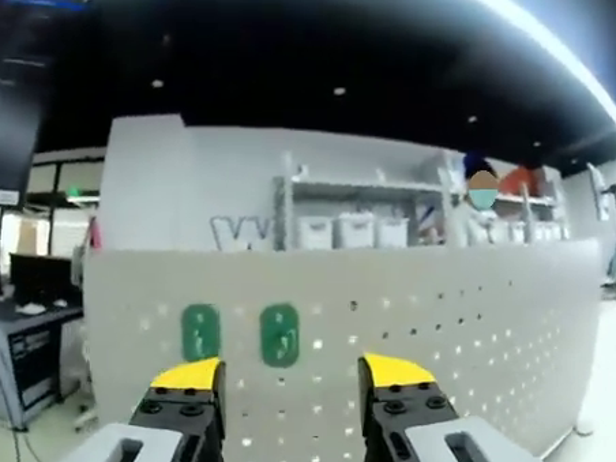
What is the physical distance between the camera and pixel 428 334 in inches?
8.20

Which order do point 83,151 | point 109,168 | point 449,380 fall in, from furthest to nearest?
1. point 83,151
2. point 109,168
3. point 449,380

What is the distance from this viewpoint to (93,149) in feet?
9.072

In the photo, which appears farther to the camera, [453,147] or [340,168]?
[453,147]

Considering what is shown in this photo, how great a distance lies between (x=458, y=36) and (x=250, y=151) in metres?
2.261

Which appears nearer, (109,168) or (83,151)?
(109,168)

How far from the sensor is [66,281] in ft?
6.865

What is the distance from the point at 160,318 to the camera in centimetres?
16.5

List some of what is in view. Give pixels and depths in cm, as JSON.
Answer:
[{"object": "white perforated mounting plate", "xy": [434, 327], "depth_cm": 21.0}]

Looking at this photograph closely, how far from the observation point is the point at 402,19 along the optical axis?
5.334 feet

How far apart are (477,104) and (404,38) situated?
1.263 metres

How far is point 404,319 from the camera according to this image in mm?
205

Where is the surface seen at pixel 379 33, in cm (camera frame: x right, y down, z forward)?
(56.9, -148.1, 177.4)

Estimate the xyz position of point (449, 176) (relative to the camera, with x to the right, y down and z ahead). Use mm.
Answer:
(1379, -518, 2551)

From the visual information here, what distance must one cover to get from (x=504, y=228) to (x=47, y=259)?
16.754 ft

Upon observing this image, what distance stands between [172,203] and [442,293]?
2.609 m

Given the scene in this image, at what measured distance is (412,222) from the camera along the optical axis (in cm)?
301.1

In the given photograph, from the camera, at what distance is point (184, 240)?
2.507 meters
